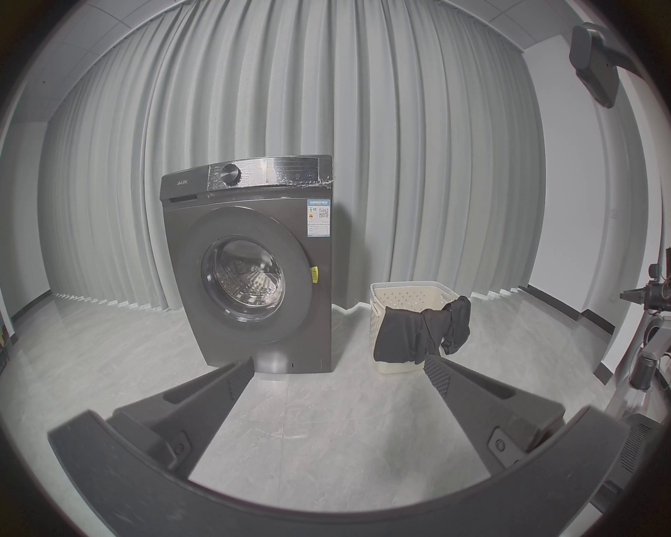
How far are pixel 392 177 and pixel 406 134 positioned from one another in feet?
1.07

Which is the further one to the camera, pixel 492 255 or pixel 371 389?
pixel 492 255

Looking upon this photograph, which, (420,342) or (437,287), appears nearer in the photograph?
(420,342)

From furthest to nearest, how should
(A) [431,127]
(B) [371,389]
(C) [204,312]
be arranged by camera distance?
1. (A) [431,127]
2. (B) [371,389]
3. (C) [204,312]

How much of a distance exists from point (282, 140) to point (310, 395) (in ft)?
4.10

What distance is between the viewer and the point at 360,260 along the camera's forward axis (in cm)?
116.9

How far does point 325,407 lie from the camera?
584 millimetres

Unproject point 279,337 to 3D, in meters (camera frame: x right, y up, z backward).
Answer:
(-0.195, -0.243, -0.601)

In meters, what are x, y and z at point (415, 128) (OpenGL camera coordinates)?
(0.500, 0.869, -0.902)

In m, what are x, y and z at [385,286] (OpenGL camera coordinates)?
(0.240, -0.085, -0.849)

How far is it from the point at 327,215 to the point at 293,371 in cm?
64.9

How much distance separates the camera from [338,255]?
1.16 metres

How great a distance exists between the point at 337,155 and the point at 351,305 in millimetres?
970

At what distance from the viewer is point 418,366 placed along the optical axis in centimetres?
71.9

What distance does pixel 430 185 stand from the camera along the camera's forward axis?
107.2 cm

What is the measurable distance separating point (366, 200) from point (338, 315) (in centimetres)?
77.6

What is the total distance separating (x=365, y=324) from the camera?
43.68 inches

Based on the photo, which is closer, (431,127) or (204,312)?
(204,312)

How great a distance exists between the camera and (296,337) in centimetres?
65.1

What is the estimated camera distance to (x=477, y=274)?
135.9cm

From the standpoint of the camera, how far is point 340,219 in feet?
3.55

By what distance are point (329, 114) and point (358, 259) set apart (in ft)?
2.96

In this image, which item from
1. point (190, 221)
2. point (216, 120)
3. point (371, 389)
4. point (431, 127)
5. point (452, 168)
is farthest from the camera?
point (452, 168)
